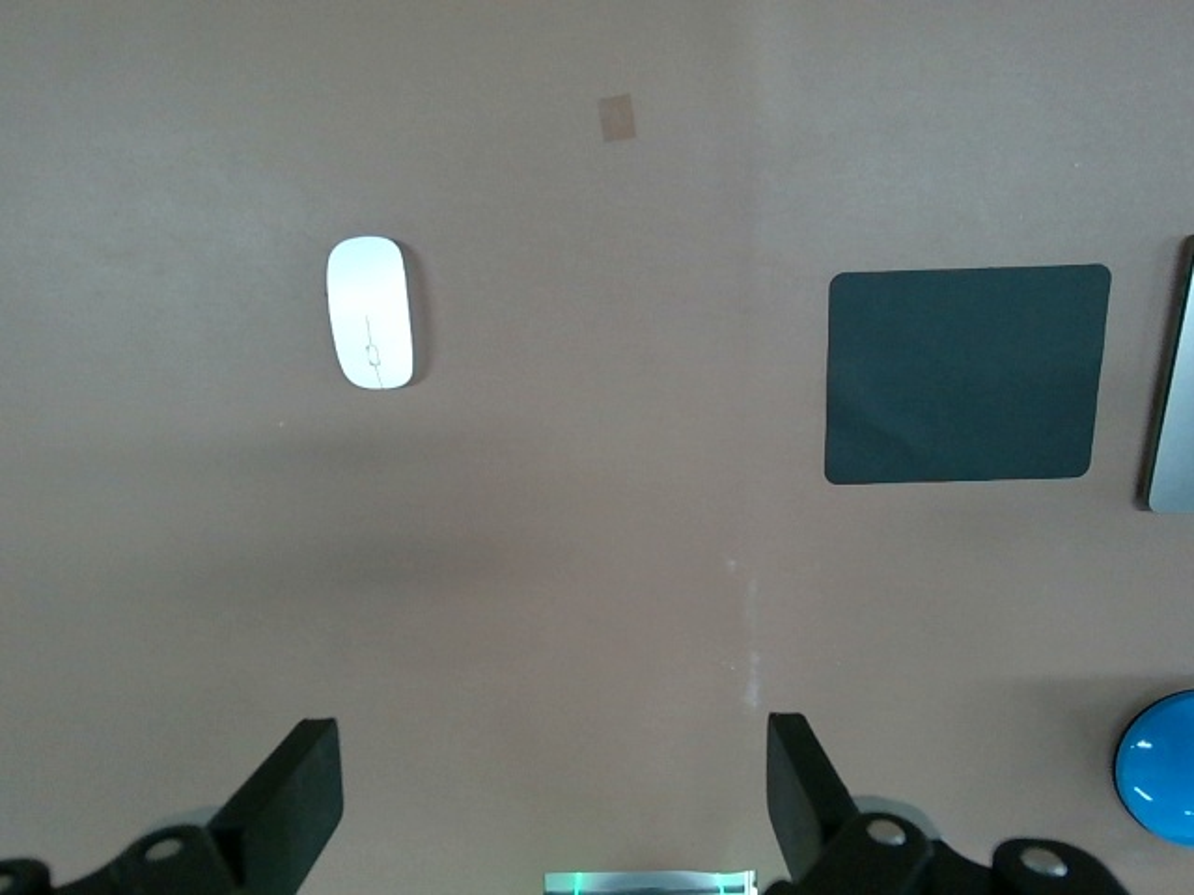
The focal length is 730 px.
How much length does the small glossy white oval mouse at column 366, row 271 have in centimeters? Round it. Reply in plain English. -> The length of the small glossy white oval mouse at column 366, row 271 is about 11 cm.
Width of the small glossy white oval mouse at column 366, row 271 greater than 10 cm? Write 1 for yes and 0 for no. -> 0
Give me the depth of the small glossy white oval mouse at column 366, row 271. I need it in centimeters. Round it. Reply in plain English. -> The small glossy white oval mouse at column 366, row 271 lies at roughly 53 cm from the camera.
